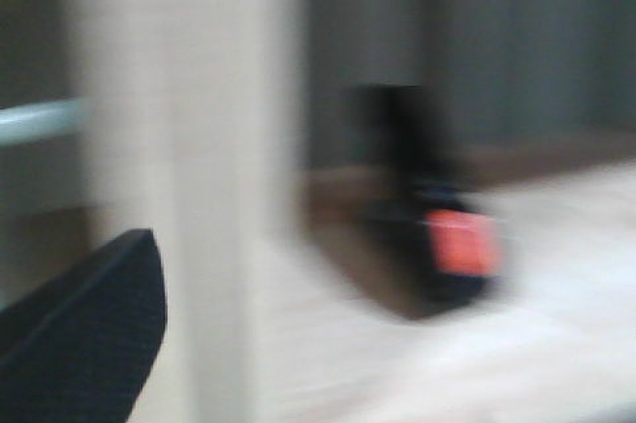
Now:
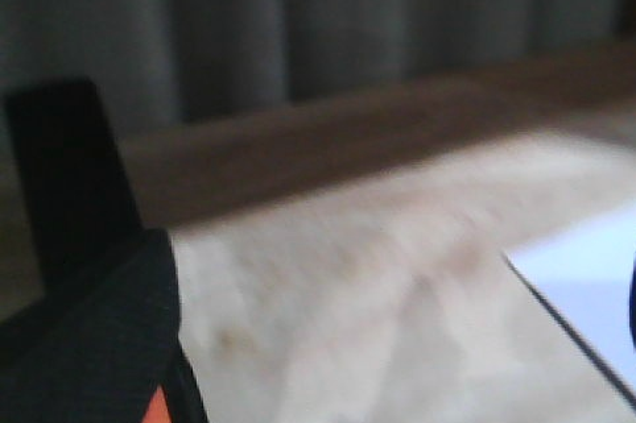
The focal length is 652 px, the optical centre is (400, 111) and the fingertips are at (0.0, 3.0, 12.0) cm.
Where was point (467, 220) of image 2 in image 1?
[623, 197]
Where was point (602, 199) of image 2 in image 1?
out of view
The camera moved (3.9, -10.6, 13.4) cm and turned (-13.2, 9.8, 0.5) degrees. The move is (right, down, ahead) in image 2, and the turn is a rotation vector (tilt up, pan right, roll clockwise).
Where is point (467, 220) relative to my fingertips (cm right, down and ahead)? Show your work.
Same point in image 1: (623, 197)
Lens distortion: small
Corrected for the turn = (623, 197) rotated by (13.2, -9.8, -0.5) degrees = (503, 44)
Parallax in y = 44 - 220 = -176 px
Pixels from centre = 44 - 111 = -67 px
Depth = (focal length * move down - pixels from centre * move ahead) / parallax = (652 * (-10.6) - (-67) * 13.4) / (-176) = (-6911.2 - (-897.8)) / (-176) = -6013.4 / (-176) = 34.2 cm
Right of the camera = (x - centre x) * depth / focal length = (467 - 400) * 34.2 / 652 = 3.5 cm
Down from the camera = (y - centre y) * depth / focal length = (220 - 111) * 34.2 / 652 = 5.7 cm
From the fingertips = (right, down, depth) - fingertips = (3.5, 5.7, 34.2) - (0.0, 3.0, 12.0) = (3.5, 2.7, 22.2) cm
Would closing now pinch that exact spot? no
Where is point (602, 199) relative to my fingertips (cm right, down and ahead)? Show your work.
Same point in image 1: out of view, so can't triangulate
Depth ~ 36.3 cm
Right of the camera = (x - centre x) * depth / focal length = (602 - 400) * 36.3 / 652 = 11.2 cm
Down from the camera = (y - centre y) * depth / focal length = (199 - 111) * 36.3 / 652 = 4.9 cm
From the fingertips = (right, down, depth) - fingertips = (11.2, 4.9, 36.3) - (0.0, 3.0, 12.0) = (11.2, 1.9, 24.3) cm
Would closing now pinch that exact spot? no
